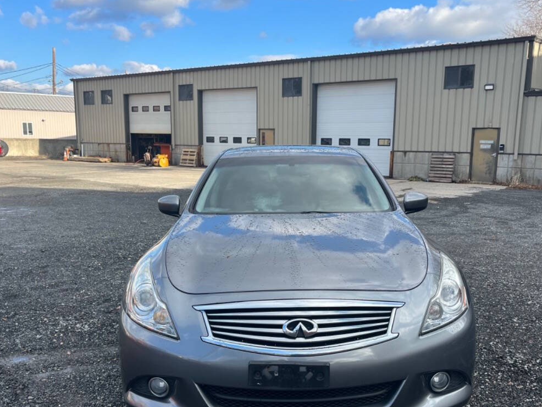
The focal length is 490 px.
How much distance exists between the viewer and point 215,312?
2281 millimetres

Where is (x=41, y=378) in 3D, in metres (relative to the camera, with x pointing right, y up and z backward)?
(-1.51, -1.15, -3.27)

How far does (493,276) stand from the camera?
5.48 meters

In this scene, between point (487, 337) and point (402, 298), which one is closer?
point (402, 298)

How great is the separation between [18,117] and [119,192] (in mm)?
43729

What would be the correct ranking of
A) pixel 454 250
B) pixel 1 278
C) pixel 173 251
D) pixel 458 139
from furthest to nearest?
1. pixel 458 139
2. pixel 454 250
3. pixel 1 278
4. pixel 173 251

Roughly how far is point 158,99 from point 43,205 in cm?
1852

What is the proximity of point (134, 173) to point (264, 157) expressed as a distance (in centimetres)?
1973

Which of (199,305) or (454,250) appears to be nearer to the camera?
(199,305)

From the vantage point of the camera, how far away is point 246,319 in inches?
88.3

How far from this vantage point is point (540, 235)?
26.3ft

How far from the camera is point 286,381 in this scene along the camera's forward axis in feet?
7.00

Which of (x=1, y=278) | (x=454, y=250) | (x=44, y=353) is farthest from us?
(x=454, y=250)

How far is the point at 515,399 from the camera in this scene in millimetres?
2830

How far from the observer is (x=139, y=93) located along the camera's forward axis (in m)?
30.1

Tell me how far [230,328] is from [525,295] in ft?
12.3

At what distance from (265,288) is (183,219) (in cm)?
132

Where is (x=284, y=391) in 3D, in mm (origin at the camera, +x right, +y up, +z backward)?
(60, -835, -2158)

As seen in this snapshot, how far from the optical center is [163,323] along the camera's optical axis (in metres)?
2.35

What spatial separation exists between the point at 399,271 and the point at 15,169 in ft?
83.9

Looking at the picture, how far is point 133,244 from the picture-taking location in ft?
24.2

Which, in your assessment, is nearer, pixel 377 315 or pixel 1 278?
pixel 377 315

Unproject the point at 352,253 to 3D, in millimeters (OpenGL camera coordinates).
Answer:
(444, -273, -2653)
